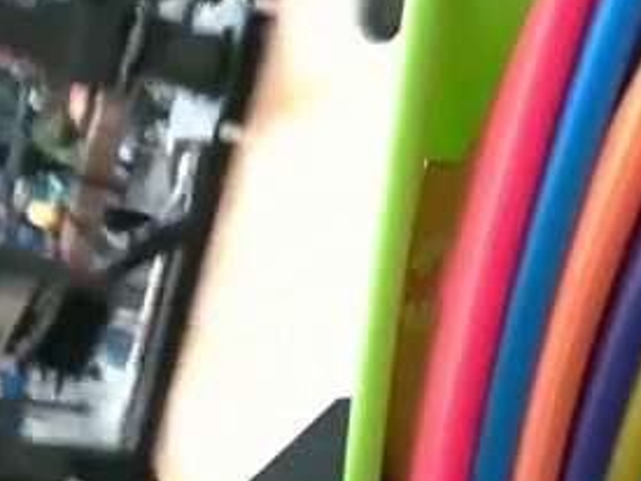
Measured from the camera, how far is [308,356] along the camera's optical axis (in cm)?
41.2

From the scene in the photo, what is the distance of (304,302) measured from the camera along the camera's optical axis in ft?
1.44

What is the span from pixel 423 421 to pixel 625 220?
0.93 inches

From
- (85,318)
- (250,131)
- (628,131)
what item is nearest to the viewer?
(628,131)

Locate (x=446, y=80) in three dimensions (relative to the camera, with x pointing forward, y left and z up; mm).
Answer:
(65, -11, 14)

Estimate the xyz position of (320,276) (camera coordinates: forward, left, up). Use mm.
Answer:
(425, -1, -21)

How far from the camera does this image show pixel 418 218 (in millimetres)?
67

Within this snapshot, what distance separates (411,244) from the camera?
6.7cm

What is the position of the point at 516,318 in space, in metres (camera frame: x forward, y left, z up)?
(0.060, -0.016, -0.006)

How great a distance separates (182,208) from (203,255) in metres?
0.04

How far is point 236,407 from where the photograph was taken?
49.8 centimetres

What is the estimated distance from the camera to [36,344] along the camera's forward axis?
0.638 feet

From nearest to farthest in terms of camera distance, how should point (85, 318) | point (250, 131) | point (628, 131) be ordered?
point (628, 131), point (85, 318), point (250, 131)

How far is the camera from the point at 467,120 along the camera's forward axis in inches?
2.60

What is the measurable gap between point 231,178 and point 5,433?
464 millimetres

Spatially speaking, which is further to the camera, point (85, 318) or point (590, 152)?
point (85, 318)

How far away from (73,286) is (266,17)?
51.6 cm

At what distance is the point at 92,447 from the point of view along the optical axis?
2.110 feet

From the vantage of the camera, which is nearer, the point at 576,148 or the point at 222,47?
the point at 576,148

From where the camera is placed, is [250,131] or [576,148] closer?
[576,148]

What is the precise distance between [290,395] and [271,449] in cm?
3.5

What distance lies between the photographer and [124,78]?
64.0cm

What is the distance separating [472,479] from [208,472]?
1.590 ft
